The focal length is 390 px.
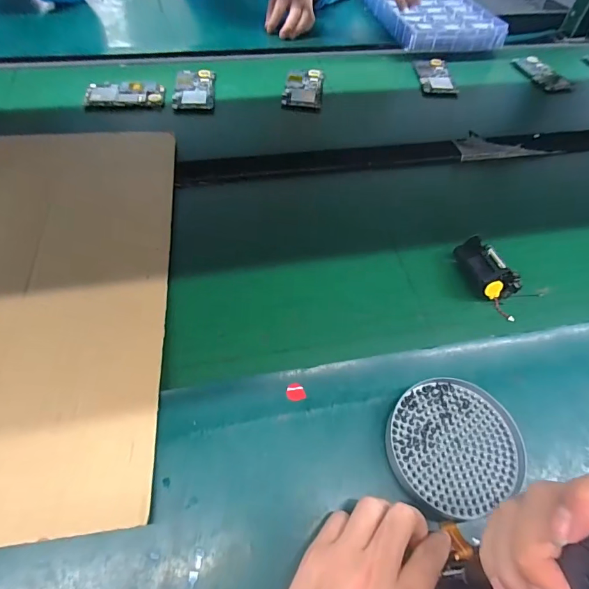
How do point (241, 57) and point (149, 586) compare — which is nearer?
point (149, 586)

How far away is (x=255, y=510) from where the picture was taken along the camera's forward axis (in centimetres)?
32.2

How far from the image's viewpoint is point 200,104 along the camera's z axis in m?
0.64

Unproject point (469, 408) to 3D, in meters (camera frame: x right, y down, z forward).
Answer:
(0.162, 0.106, 0.363)

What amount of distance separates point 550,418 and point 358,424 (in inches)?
7.28

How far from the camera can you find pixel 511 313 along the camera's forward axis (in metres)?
0.45

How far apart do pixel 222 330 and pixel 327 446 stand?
0.16 m

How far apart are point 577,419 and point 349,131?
1.793 ft

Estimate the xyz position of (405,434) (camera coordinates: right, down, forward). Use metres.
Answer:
(0.099, 0.124, 0.347)

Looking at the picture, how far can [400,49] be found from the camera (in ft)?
2.56

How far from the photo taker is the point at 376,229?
60.0 cm

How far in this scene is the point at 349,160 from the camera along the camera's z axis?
63.6 cm

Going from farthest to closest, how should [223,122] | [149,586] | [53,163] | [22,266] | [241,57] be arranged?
[241,57] > [223,122] > [53,163] > [22,266] > [149,586]

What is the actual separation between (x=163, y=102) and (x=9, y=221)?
1.038ft

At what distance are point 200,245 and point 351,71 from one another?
48.2 cm

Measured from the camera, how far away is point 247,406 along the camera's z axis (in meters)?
0.36

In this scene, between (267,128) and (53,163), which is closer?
(53,163)

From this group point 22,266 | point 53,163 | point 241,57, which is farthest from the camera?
point 241,57

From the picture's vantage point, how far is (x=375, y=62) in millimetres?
756

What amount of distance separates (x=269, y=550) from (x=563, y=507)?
0.733 ft

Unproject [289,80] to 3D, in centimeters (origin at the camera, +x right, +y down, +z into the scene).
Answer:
(-0.8, -37.9, 69.3)

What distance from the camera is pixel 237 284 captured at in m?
0.46

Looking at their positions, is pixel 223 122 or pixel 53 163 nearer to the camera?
pixel 53 163
